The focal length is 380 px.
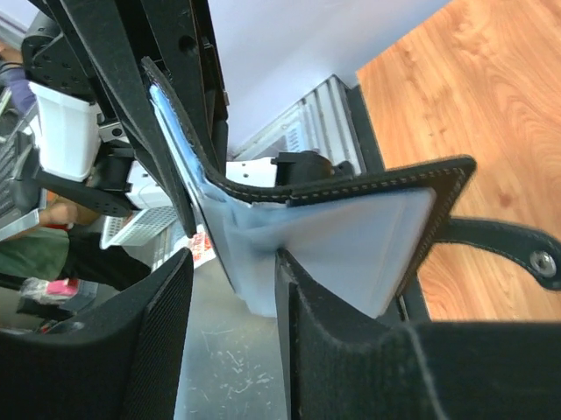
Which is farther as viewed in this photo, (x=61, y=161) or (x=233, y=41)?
(x=233, y=41)

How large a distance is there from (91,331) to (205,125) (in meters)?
0.122

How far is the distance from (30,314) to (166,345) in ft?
13.710

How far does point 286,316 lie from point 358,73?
25.02 inches

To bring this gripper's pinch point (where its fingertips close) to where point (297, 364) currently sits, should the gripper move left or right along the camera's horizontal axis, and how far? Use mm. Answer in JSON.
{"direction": "right", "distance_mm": 22}

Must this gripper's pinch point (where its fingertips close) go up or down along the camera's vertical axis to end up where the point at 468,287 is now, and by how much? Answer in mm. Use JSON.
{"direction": "down", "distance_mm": 63}

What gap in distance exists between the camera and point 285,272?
0.381ft

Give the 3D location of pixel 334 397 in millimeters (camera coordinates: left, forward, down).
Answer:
(-8, 60, 30)

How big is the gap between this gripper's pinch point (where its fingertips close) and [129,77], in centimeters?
9.1

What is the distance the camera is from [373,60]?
65.4 cm

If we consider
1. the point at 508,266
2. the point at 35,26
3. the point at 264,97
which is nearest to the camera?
the point at 35,26

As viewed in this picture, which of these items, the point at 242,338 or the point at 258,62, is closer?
the point at 242,338

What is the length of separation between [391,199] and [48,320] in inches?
168.27

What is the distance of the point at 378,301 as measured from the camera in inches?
6.80

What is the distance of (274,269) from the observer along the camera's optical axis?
0.147m

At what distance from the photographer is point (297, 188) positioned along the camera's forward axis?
0.114 metres

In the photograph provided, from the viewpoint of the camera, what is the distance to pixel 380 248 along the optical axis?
0.460ft

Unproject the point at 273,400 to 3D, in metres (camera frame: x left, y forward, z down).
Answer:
(0.011, 0.522, 0.264)

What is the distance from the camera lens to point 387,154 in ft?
1.835

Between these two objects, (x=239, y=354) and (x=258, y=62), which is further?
(x=258, y=62)

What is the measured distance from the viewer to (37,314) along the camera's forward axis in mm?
3413

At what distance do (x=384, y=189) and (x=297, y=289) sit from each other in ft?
0.138

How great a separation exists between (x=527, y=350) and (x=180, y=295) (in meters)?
0.099

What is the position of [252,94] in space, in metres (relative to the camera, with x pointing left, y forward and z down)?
(0.055, 0.731, -0.226)

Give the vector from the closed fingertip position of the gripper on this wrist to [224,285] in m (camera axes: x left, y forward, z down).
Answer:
(0.086, 0.547, 0.122)

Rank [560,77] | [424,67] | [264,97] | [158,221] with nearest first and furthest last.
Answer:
[560,77], [424,67], [264,97], [158,221]

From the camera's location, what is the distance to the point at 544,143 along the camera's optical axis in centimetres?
41.9
